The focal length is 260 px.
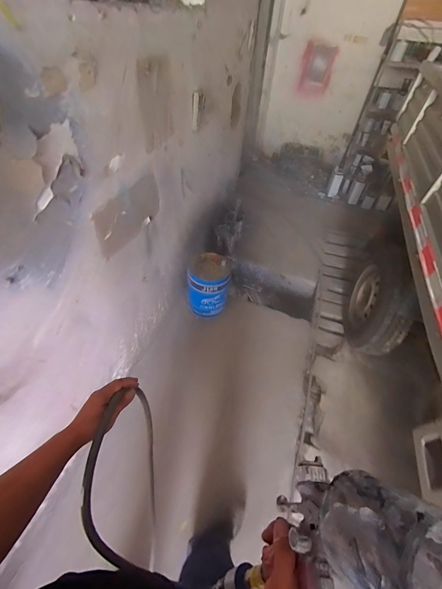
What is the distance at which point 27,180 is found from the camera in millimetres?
584

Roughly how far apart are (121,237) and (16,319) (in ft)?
1.480

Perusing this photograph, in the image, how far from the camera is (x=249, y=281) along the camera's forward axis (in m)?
2.189

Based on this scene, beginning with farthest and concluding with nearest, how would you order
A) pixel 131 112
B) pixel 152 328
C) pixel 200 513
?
pixel 152 328, pixel 200 513, pixel 131 112

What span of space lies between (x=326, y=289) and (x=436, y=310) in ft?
3.957

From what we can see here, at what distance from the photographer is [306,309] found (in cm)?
201.2

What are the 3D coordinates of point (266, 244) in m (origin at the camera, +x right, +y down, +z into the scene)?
(0.393, -0.427, 2.202)

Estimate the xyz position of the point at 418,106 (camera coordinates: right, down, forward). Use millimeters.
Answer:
(1151, -1097, 1492)

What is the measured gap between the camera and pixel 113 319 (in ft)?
3.629

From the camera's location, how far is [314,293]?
6.625 feet

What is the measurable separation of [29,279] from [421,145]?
185.3 centimetres

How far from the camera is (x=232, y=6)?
1.400 metres

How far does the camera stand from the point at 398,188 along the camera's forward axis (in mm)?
1390

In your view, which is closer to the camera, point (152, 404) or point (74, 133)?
point (74, 133)

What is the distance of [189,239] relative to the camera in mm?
1658

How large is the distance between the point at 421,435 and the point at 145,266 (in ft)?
4.123

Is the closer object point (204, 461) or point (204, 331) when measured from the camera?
point (204, 461)

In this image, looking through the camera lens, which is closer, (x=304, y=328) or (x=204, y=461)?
(x=204, y=461)

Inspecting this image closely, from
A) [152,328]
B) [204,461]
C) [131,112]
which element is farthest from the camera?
[152,328]

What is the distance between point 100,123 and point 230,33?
4.279 ft

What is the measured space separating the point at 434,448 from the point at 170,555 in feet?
3.148

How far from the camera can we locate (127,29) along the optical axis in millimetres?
737

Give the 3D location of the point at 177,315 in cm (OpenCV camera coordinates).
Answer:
(-28.8, 13.5, 168.2)
